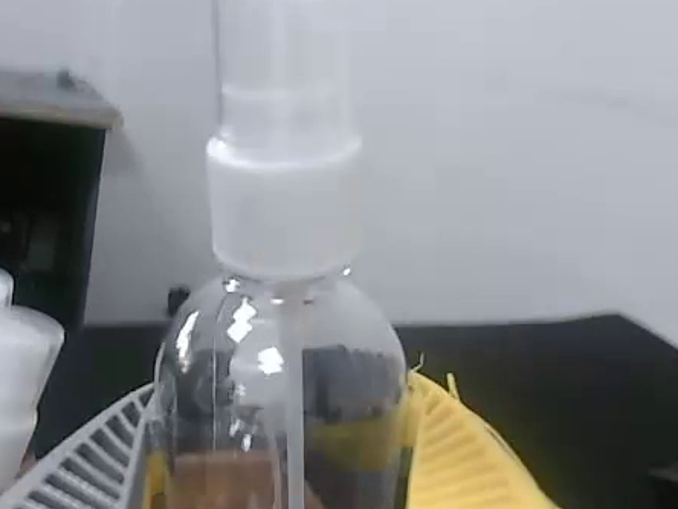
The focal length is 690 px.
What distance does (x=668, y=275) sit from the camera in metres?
0.773

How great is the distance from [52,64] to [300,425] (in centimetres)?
200.7

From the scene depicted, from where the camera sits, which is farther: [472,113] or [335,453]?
[472,113]

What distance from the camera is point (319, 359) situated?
0.337 ft

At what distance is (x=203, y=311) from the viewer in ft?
0.348

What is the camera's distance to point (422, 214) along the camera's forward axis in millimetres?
1060

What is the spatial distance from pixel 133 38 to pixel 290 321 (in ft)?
5.979

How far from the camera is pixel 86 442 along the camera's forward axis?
99mm

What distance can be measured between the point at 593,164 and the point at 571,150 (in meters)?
0.033

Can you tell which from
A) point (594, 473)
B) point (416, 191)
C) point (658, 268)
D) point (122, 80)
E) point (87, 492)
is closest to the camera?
point (87, 492)

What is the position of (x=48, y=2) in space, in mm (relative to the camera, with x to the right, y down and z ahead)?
(-783, -680, 1826)

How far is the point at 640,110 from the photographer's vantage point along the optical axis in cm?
79.1

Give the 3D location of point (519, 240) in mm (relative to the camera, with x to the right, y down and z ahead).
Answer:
(231, -17, 920)

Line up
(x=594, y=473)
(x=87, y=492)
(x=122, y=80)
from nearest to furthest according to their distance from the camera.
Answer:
(x=87, y=492) → (x=594, y=473) → (x=122, y=80)

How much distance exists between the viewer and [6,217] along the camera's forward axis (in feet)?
5.819

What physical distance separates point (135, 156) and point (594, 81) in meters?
1.270

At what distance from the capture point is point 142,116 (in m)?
1.772

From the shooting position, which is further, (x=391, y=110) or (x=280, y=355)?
(x=391, y=110)

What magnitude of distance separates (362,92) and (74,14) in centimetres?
107.1

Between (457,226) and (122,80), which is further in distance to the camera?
(122,80)

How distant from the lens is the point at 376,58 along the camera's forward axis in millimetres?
1136

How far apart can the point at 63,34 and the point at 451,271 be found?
54.26 inches

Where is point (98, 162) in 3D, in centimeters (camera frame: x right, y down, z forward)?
(-63.1, -24.1, 177.8)
